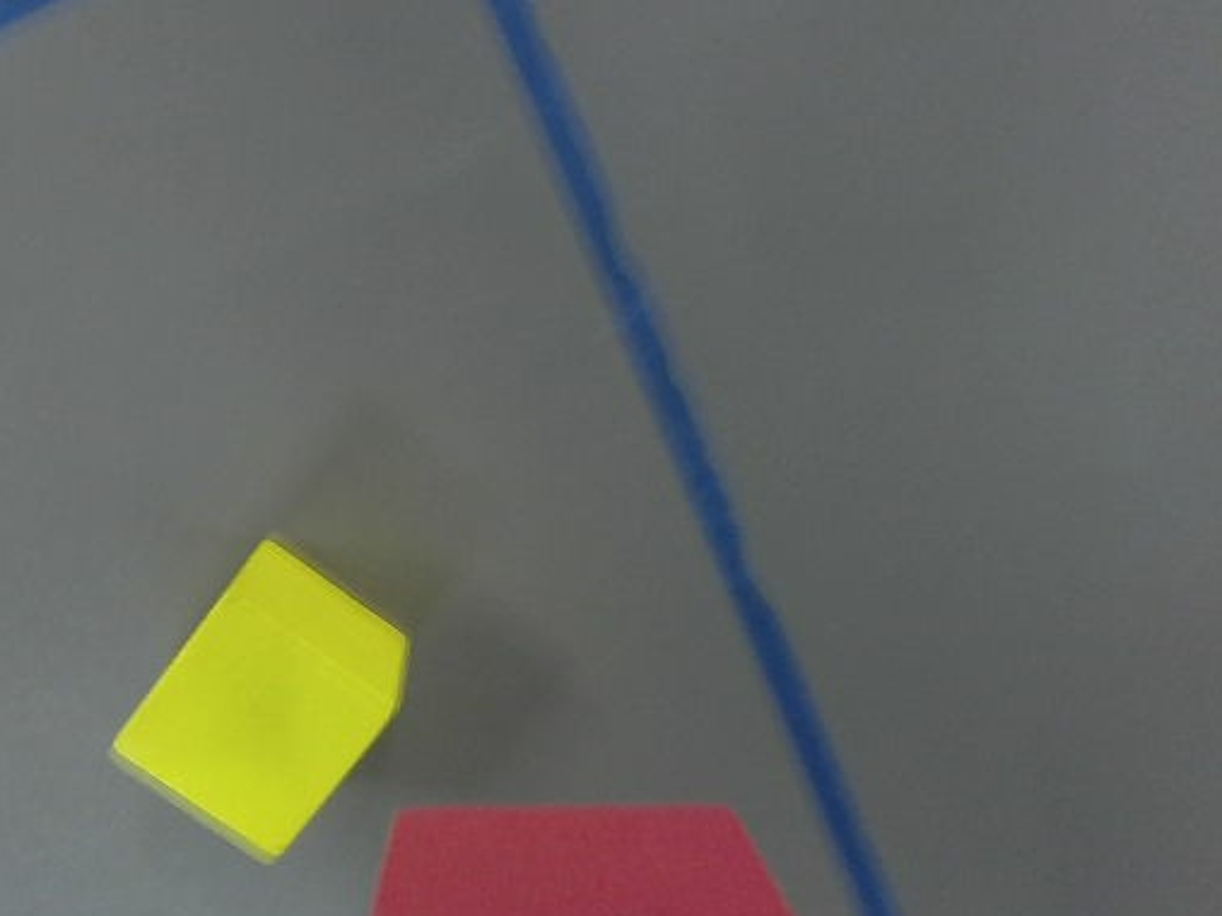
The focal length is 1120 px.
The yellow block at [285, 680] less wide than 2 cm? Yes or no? no
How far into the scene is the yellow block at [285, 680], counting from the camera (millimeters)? about 263 mm
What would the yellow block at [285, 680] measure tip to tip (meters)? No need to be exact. about 0.07 m
